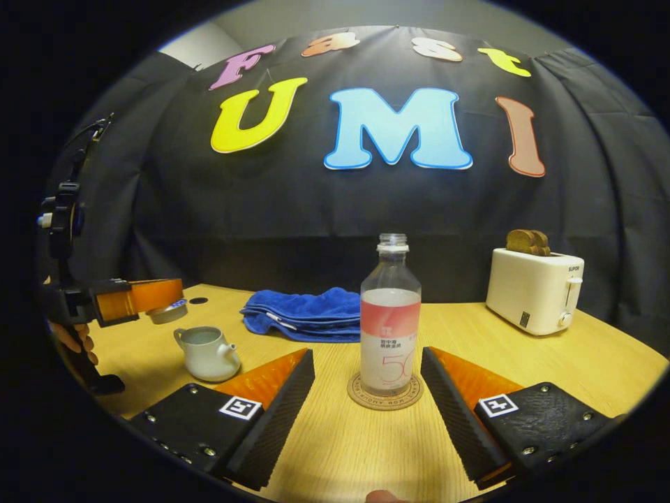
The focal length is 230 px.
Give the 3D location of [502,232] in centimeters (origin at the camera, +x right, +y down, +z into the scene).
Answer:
(42.0, -6.0, 45.0)

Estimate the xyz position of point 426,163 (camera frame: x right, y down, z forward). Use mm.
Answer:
(219, -249, 483)

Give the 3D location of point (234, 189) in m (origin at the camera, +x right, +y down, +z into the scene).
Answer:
(-0.317, -0.214, 0.621)

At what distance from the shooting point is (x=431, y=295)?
1.708 feet

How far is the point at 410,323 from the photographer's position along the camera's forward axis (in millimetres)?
184

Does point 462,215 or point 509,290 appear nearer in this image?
point 509,290

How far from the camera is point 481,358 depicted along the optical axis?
0.247 metres

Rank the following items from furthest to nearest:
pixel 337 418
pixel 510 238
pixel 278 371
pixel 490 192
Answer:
pixel 490 192 > pixel 510 238 > pixel 337 418 > pixel 278 371

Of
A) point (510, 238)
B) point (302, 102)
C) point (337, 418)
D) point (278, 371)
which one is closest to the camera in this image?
point (278, 371)

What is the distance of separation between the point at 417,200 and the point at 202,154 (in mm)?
765

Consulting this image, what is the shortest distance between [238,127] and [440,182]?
665 mm

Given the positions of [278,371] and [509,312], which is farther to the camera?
[509,312]

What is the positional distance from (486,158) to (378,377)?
0.601m

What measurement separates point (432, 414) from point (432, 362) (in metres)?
0.128

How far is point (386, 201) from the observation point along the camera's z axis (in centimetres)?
52.1

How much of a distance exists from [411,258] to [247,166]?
56.0 cm

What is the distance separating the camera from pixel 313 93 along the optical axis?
21.05 inches

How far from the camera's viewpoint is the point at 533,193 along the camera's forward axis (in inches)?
16.16

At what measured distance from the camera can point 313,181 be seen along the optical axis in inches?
22.13

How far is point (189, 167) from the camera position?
67.3 cm

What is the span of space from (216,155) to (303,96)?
36.3 centimetres

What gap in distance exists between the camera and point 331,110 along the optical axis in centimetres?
52.6

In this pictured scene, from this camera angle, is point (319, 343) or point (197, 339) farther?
point (319, 343)
